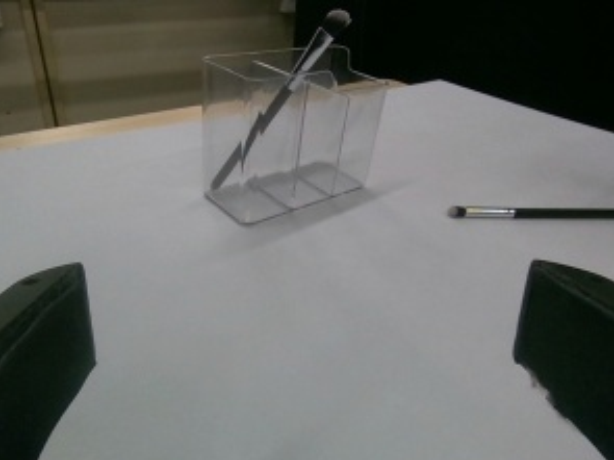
**Question:** depth of the makeup brush seen at (336, 21)
A. 14.5 centimetres
B. 8.3 centimetres
C. 25.4 centimetres
**Answer:** C. 25.4 centimetres

**Question:** Confirm or deny: the organiser seen at (286, 142) is wider than 6 centimetres.
A. Yes
B. No
**Answer:** A. Yes

**Question:** Find the depth of the organiser seen at (286, 142).
A. 29.5 centimetres
B. 63.8 centimetres
**Answer:** A. 29.5 centimetres

